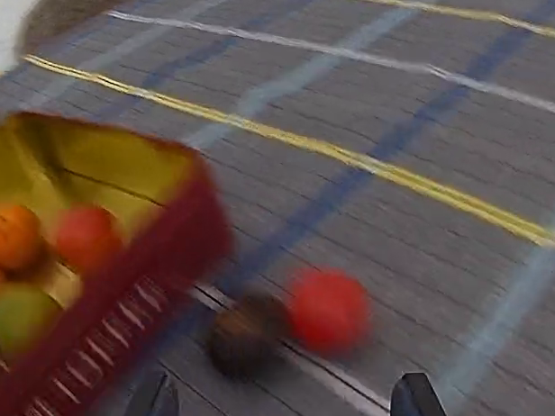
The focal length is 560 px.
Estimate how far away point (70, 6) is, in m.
1.508
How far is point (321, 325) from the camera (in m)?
0.196
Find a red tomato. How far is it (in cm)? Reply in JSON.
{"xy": [329, 309], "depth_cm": 19.6}
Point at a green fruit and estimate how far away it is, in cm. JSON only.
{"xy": [18, 313], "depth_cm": 20.9}
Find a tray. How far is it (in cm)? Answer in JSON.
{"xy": [49, 163], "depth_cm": 33.7}
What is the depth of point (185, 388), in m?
0.210
